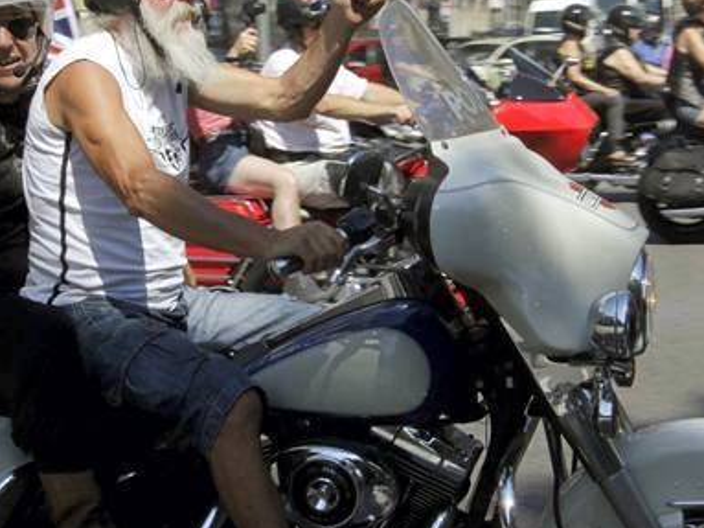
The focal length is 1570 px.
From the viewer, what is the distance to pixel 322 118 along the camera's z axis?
8693mm

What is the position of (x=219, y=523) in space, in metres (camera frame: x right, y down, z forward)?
(-0.28, 0.55, 3.28)

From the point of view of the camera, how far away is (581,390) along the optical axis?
3.22 metres

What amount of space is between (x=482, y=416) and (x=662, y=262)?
7.32 m

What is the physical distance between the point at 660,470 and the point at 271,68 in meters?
5.60

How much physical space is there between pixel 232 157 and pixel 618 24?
20.6ft

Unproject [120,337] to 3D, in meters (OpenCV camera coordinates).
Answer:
(-0.49, 0.15, 3.29)

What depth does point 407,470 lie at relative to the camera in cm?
322

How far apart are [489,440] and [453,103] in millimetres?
703

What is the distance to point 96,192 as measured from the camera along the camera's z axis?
11.1 ft

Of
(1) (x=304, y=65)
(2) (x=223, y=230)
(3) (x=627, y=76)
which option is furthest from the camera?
(3) (x=627, y=76)

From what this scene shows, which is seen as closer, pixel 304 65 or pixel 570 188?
pixel 570 188

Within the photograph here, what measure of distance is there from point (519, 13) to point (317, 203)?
203ft

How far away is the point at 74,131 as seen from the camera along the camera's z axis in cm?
325

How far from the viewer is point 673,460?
3.26m

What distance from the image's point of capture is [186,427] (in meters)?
3.17

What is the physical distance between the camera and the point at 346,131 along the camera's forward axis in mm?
8964

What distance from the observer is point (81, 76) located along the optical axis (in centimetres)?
325

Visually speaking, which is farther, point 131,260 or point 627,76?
point 627,76

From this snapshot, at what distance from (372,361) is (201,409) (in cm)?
36

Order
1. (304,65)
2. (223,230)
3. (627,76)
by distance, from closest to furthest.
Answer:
(223,230), (304,65), (627,76)

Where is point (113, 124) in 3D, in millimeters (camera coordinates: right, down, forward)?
(-487, -285, 3196)

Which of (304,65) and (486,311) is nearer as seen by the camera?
(486,311)
